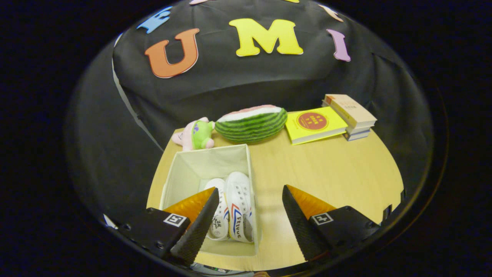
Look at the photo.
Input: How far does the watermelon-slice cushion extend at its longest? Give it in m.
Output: ~0.283 m
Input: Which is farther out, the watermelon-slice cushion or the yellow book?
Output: The yellow book
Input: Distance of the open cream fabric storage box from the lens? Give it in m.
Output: ~0.310 m
